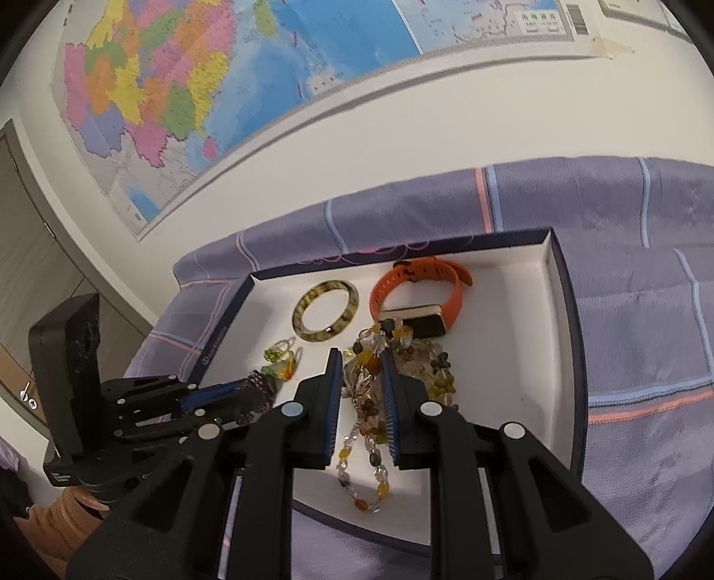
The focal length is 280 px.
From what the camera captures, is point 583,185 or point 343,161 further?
point 343,161

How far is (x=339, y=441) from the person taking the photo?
0.508 ft

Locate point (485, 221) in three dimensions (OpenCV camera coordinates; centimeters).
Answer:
(11.7, -6.2, 23.1)

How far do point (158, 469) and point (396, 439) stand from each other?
0.067 metres

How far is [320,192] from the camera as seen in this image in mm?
303

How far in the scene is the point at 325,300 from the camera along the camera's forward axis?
25.0cm

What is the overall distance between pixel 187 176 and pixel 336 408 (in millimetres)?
426

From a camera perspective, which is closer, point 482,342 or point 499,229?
point 482,342

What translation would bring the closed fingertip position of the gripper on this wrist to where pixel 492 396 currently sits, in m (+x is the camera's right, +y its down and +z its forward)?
(0.073, 0.024, 0.002)

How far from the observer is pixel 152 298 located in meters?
0.990

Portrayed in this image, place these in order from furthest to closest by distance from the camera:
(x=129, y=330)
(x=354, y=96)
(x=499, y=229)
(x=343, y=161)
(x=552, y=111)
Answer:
(x=129, y=330)
(x=343, y=161)
(x=499, y=229)
(x=354, y=96)
(x=552, y=111)

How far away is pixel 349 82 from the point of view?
0.636ft

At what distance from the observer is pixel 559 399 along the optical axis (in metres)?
0.109

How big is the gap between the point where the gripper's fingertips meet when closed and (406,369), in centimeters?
3.7

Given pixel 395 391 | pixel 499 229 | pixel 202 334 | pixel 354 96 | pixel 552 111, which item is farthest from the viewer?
pixel 202 334

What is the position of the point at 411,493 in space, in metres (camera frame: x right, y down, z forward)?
(0.028, 0.110, 0.114)

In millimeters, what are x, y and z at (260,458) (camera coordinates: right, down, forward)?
(-25, 43, 56)

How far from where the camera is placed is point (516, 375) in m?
0.132

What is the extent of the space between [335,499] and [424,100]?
11.81 inches

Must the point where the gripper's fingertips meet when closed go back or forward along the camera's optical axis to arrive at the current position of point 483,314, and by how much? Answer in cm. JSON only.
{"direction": "forward", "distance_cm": 3.8}

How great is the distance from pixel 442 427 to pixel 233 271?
44.3 cm

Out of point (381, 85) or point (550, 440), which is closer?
point (550, 440)

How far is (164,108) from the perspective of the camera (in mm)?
246

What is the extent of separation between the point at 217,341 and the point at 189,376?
5.0cm

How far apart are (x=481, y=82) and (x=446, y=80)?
0.097ft

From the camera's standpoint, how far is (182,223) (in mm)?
446

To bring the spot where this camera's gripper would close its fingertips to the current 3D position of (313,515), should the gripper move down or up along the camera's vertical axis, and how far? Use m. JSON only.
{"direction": "down", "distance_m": 0.078}
